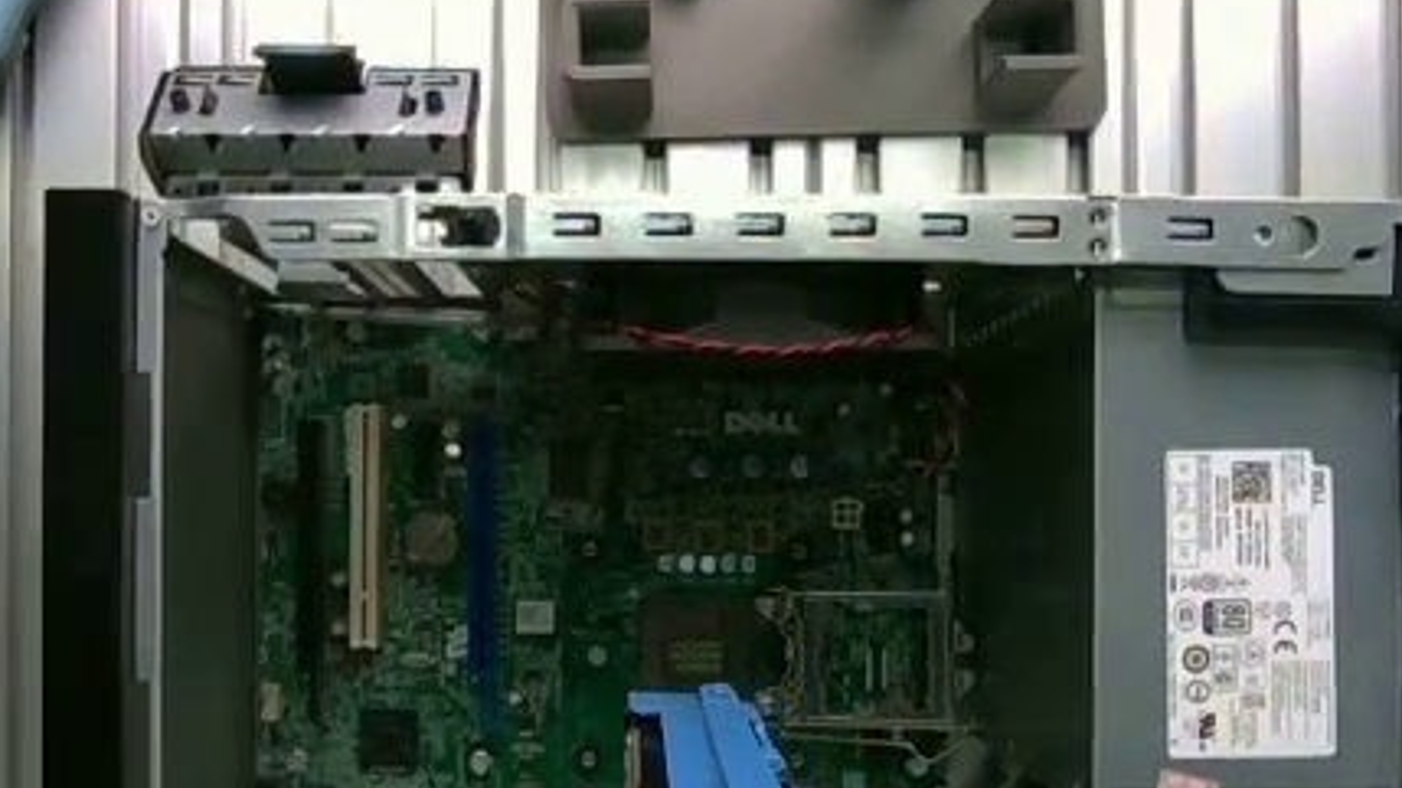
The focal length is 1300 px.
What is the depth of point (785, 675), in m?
0.461
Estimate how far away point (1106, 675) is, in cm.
32.4
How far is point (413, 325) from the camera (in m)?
0.465
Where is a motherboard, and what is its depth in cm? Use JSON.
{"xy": [531, 528], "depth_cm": 46.5}
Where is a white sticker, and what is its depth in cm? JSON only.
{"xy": [1250, 511], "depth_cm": 32.4}
